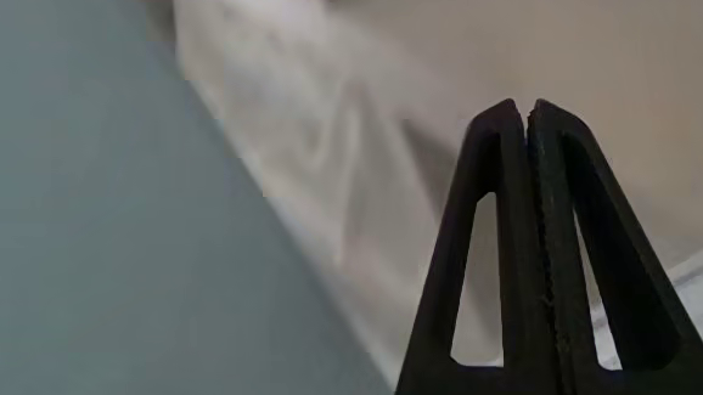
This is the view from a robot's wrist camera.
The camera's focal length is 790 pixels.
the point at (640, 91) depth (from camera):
38.9cm
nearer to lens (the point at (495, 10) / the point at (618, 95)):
the point at (618, 95)
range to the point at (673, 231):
33.7cm
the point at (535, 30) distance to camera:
44.2cm
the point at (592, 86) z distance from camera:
40.2cm
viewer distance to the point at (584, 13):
43.6cm
